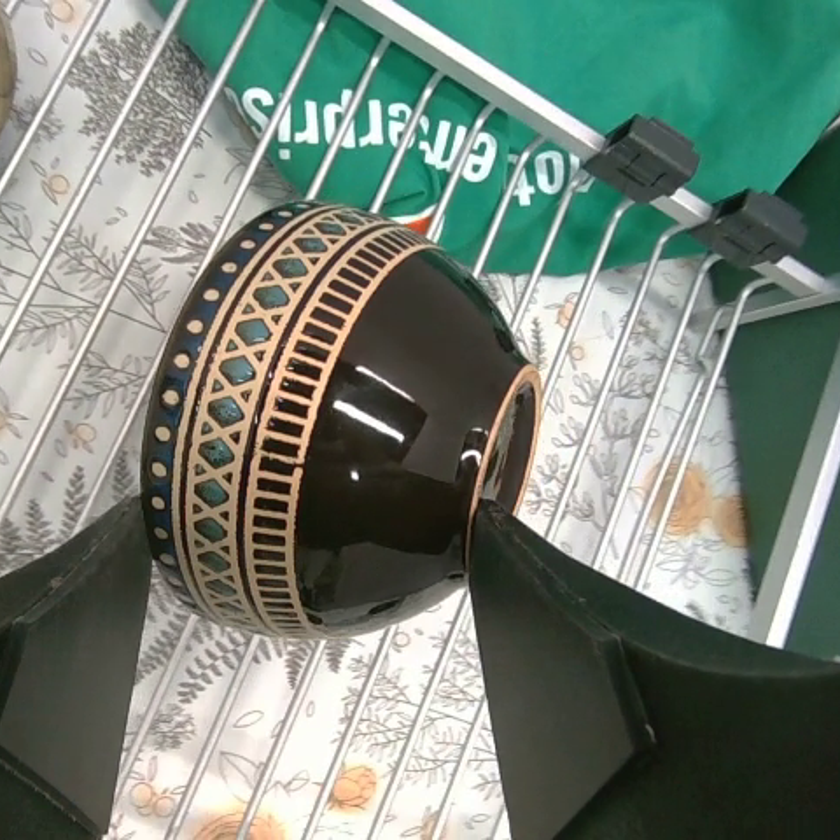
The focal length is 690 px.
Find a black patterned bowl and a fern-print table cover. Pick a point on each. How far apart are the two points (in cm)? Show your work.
Black patterned bowl: at (345, 392), depth ≈ 12.8 cm
Fern-print table cover: at (699, 576), depth ≈ 34.2 cm
Gap across the image ≈ 20.2 cm
Depth gap = 34.2 − 12.8 = 21.4 cm
Total distance = √(gap across the image² + depth gap²) = √(20.2² + 21.4²) = 29.4 cm
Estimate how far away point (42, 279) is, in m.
0.251
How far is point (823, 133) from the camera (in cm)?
28.4
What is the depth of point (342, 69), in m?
0.259
